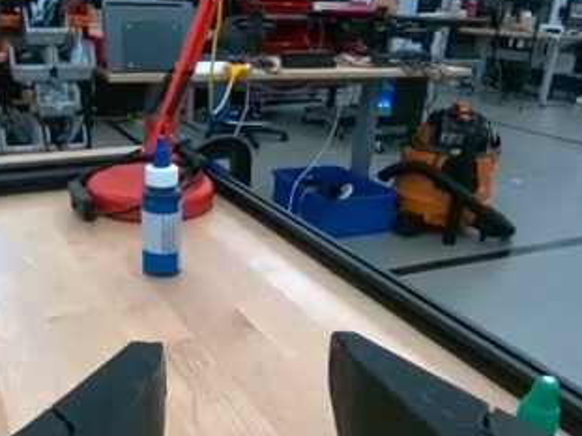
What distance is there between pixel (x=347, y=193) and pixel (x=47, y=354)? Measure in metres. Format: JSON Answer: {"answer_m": 2.75}
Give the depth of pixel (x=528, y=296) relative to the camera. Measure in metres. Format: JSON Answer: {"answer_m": 2.64}
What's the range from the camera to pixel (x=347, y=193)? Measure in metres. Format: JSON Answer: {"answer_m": 3.09}
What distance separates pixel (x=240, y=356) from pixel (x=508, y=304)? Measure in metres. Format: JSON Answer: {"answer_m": 2.34}
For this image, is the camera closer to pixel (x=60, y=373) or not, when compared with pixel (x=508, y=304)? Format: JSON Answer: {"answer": true}
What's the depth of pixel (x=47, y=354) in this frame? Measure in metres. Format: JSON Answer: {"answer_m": 0.39}
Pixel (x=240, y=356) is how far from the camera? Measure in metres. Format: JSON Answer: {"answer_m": 0.42}
